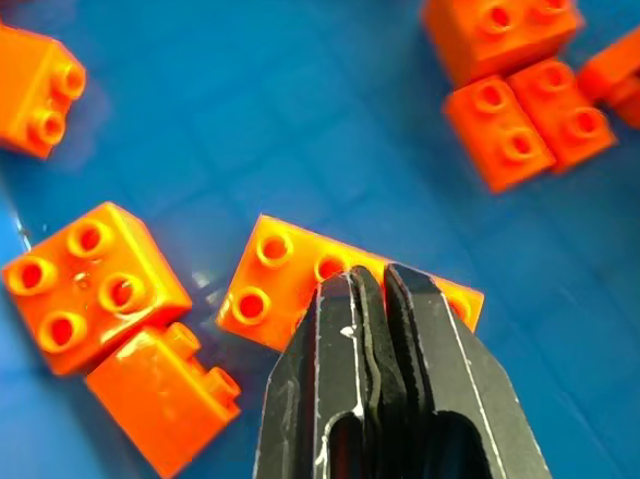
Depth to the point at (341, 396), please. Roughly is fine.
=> 59mm.
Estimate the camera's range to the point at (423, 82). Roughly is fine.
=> 129mm.
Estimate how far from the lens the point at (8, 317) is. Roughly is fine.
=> 101mm.
